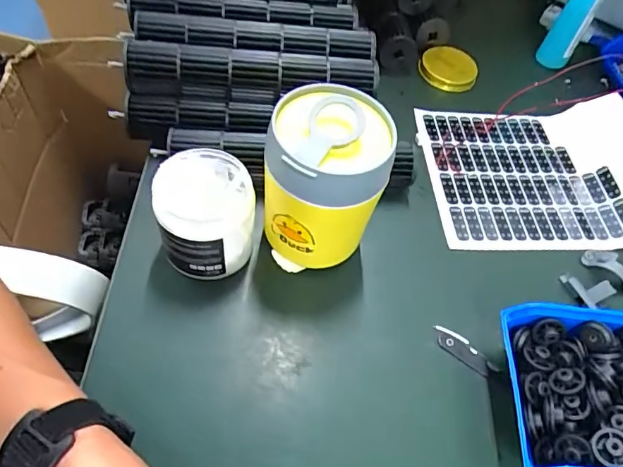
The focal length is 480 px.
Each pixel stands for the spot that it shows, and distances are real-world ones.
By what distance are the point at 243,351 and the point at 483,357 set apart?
0.638ft

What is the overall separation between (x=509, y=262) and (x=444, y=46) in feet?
0.984

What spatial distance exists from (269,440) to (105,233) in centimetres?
84.5

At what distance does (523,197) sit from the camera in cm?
50.1

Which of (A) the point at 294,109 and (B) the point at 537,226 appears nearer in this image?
(A) the point at 294,109

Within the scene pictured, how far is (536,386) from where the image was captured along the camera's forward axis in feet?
1.108

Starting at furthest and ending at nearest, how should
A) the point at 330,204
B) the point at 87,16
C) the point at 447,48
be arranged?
the point at 87,16
the point at 447,48
the point at 330,204

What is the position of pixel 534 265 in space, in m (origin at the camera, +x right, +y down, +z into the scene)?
(0.213, 0.031, 0.448)

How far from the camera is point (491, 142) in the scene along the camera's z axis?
0.538 meters

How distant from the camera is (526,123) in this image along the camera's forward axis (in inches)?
21.99

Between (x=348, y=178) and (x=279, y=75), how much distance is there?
176 mm

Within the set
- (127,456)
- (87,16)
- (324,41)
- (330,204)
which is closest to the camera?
(127,456)

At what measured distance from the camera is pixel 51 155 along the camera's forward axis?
96.9cm

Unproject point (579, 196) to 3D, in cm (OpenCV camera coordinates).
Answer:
(29.1, -4.0, 50.8)

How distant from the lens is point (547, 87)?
0.621 meters

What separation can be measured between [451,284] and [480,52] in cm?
42.5

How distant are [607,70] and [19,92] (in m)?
0.937

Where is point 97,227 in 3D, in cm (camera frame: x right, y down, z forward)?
(-47.4, -1.3, 108.2)

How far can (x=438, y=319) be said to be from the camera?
0.403 m

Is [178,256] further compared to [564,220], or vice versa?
[564,220]

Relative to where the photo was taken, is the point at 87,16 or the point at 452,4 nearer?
the point at 452,4

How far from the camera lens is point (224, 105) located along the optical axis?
0.452 meters

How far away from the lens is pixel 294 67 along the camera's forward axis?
0.450 m
